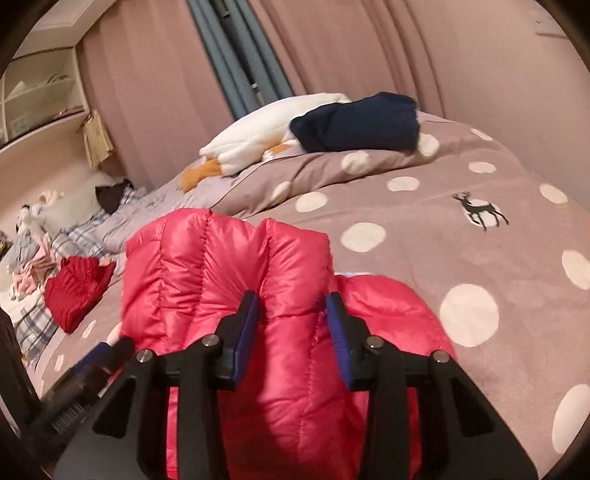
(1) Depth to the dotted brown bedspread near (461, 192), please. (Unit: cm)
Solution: 27.8 centimetres
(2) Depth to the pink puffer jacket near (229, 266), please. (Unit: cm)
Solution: 12.3 centimetres
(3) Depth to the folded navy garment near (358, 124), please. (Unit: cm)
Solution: 47.5 centimetres
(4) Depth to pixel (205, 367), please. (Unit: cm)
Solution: 6.2 centimetres
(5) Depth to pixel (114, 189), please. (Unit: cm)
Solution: 106.6 centimetres
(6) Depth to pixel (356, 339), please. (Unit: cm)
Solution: 7.9 centimetres
